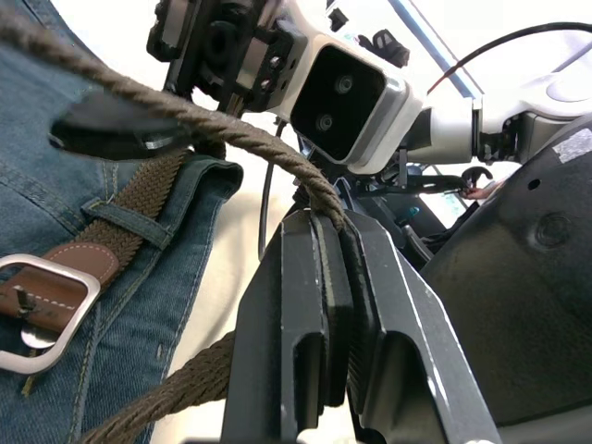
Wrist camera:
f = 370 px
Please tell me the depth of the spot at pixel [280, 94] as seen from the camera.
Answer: 6.1 inches
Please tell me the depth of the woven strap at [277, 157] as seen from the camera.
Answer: 3.1 inches
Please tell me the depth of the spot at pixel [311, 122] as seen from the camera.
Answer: 6.3 inches
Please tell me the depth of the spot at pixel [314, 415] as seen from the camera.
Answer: 2.5 inches
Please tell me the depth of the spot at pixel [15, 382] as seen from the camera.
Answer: 4.8 inches
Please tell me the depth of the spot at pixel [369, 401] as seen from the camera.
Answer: 2.5 inches
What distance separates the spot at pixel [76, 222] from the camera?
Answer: 7.0 inches
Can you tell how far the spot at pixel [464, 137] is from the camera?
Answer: 12.6 inches
